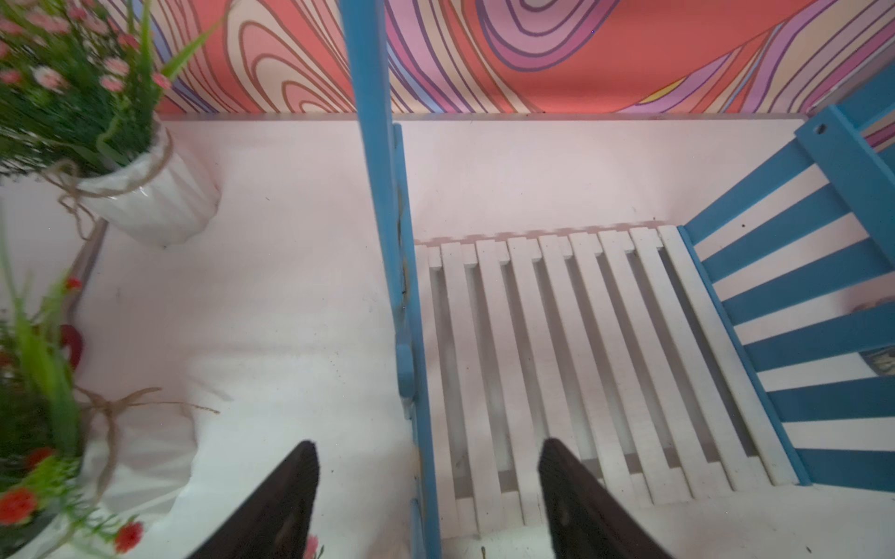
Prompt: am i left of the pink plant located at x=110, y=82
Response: no

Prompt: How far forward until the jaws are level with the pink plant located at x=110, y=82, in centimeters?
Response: 16.0 cm ahead.

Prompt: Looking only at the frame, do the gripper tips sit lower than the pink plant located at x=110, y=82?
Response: Yes.

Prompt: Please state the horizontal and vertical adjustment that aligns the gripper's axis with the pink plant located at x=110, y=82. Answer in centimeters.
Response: Move 20.2 cm to the left and 10.3 cm up.

